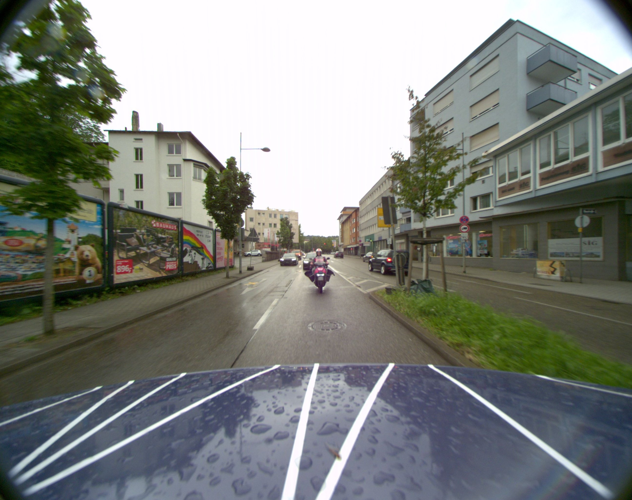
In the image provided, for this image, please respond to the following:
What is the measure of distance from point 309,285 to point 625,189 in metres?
16.9

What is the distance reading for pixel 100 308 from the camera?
642 centimetres

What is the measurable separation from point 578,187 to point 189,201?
37.9 m

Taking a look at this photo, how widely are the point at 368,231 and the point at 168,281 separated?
45.7 meters

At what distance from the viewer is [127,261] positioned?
7.89 metres

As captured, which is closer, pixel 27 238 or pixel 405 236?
pixel 27 238

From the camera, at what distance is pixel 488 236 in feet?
61.7

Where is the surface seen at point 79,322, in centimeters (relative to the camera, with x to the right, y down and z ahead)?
(-560, 165, 522)

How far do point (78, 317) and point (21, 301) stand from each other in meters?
1.05

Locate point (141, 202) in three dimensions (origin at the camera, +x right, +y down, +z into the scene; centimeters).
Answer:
(-2570, -734, 3243)

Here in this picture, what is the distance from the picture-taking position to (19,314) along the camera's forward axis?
200 inches

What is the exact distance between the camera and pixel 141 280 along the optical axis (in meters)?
8.53

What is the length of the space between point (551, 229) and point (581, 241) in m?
3.33

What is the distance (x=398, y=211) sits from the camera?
5.63 meters

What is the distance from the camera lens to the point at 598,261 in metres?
11.9

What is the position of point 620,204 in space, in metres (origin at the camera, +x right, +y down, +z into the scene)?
(15.44, -2.42, 11.29)

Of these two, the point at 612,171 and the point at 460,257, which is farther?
the point at 460,257

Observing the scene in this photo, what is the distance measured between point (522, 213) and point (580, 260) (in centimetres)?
403

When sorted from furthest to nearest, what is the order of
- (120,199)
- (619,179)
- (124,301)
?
(120,199) > (619,179) > (124,301)

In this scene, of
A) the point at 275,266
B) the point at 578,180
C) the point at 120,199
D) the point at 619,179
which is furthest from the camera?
the point at 120,199

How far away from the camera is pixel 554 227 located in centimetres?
1524

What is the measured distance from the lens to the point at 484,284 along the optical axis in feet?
38.7

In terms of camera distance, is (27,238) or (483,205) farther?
(483,205)
